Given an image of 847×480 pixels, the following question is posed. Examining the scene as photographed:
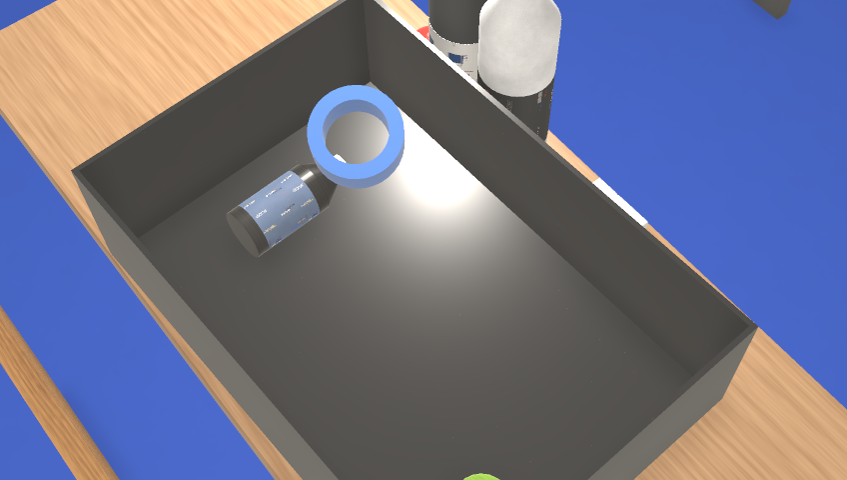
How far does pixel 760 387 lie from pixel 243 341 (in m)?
0.574

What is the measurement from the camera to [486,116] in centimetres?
128.5

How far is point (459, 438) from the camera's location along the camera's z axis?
4.035 feet

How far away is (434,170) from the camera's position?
141.3 centimetres

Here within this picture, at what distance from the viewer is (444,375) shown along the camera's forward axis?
1269mm

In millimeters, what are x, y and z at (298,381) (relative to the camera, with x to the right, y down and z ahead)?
(-138, 156, 1268)

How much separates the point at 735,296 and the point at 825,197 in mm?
333

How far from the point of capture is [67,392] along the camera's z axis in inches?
90.04

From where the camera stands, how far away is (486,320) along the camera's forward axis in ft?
4.277

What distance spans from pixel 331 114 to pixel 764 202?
1445 mm

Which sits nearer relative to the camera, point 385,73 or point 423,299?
point 423,299

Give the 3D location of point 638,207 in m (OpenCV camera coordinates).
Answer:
(0.466, -0.070, 2.494)

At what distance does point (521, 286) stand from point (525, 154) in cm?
15.9

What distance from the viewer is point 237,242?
4.473ft

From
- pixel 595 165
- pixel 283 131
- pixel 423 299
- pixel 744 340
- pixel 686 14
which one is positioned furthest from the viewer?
pixel 686 14

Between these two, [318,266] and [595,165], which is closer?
[318,266]

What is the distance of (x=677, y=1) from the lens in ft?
9.203
